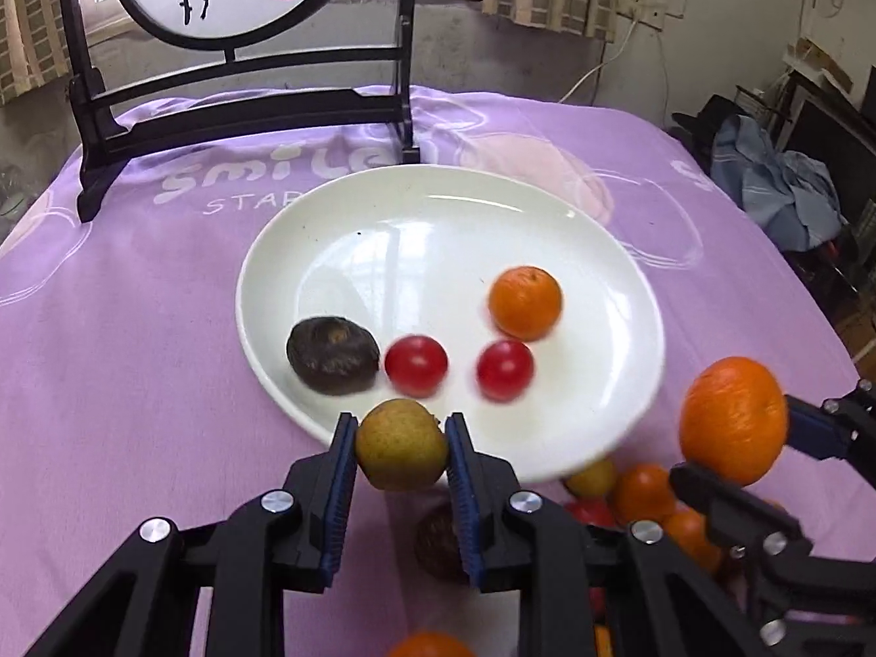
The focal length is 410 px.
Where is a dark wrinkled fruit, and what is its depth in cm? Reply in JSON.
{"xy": [332, 355], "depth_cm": 19.4}
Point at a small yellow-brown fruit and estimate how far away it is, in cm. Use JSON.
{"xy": [401, 443], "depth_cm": 10.6}
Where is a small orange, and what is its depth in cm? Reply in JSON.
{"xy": [526, 302], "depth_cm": 21.4}
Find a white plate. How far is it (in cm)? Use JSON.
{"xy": [340, 249], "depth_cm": 27.8}
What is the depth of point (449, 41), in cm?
82.8
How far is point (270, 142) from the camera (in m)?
0.388
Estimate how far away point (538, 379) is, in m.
0.215
